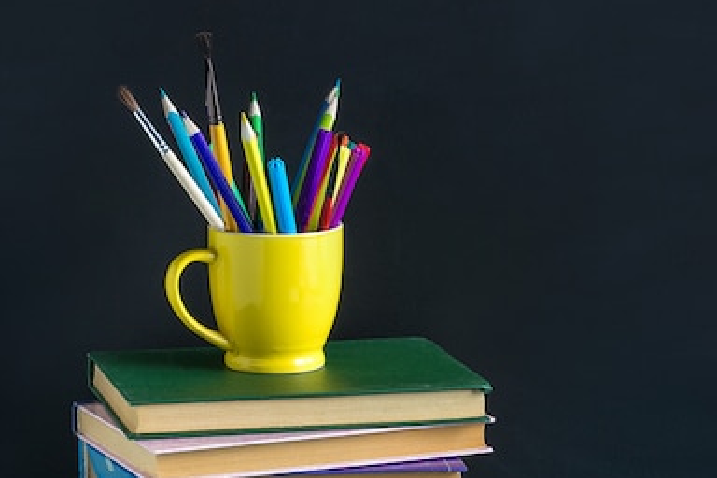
[INFO] the tan book @ (x=271, y=447) longest visible dimension: 23 centimetres
[INFO] depth to the tan book @ (x=271, y=447): 140 centimetres
